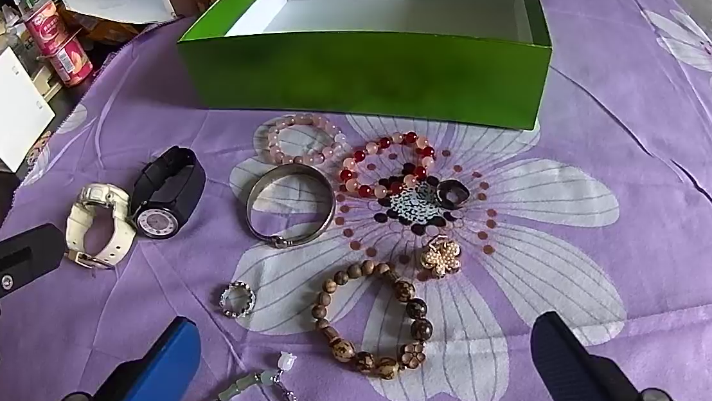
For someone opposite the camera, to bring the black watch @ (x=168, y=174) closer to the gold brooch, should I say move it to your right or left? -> Left.
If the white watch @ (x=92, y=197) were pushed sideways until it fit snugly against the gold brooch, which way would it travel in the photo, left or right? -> Right.
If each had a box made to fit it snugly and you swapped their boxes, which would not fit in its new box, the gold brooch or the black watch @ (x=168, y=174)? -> The black watch.
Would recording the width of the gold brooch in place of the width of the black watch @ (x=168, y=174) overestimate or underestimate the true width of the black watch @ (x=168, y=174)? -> Underestimate.
